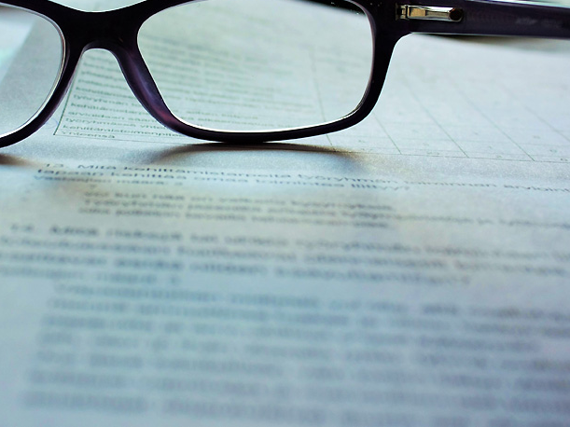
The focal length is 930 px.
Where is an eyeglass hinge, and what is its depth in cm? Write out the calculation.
Position in the image: (429, 13)
Opposite edges: (398, 11), (464, 15)
Size in the image = √((464 − 398)² + (15 − 11)²) = 66 px
True size ≈ 1.3 cm
Distance from the camera = focal length × true size / size in the image = 930 × 1.3 / 66 = 18.3 cm
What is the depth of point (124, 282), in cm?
13.5
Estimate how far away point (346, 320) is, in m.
0.130
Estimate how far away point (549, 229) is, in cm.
14.9
